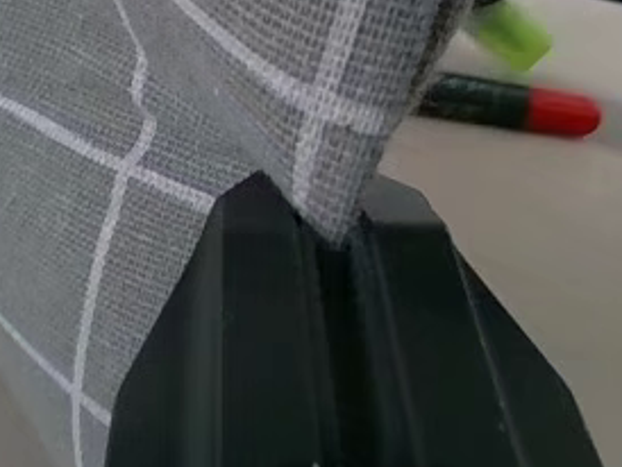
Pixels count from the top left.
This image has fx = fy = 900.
> Estimate the distance between the camera and pixel (98, 332). Answer in a sentence.
Pixel (98, 332) sits about 13.6 centimeters away.
> Let me know how far beyond pixel (307, 157) pixel (28, 397) sits along the viewing direction. Tell me briefly.
by 8.2 centimeters
> From where the camera is, is pixel (46, 227) the more distant one compared to pixel (194, 273)? Reply YES or NO.
YES
> Does pixel (107, 155) or pixel (269, 334) sit farther from the camera? Answer in a sentence.
Pixel (107, 155) is deeper.
> Using depth, how far is pixel (98, 332) from pixel (28, 397)? Answer in a sentence.
It comes to 3.9 centimeters.
